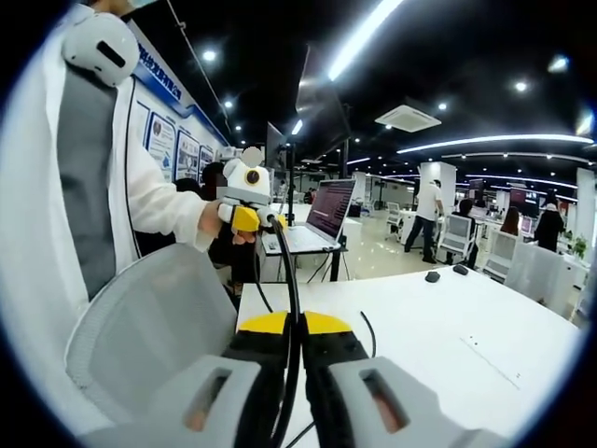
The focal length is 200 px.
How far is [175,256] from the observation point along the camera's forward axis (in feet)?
1.150

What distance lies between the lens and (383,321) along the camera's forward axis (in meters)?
0.468

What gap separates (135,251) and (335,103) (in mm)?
619

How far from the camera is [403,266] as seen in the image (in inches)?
113.04

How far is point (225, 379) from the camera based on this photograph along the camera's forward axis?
48 mm

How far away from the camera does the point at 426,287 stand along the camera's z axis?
646 mm

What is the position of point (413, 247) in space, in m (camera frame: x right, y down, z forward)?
(2.529, 0.495, 3.749)

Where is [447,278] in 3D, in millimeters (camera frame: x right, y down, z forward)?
(711, 255, 712)

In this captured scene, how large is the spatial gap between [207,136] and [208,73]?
5.143 feet

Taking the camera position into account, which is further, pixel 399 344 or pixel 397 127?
pixel 397 127

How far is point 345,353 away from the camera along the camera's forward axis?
0.219ft

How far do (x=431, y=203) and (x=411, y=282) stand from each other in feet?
9.781

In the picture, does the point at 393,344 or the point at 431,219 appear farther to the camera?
the point at 431,219

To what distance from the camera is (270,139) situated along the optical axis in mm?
1438

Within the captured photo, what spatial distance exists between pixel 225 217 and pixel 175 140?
2783 mm

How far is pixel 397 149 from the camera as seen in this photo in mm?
4708

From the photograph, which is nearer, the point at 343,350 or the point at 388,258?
the point at 343,350
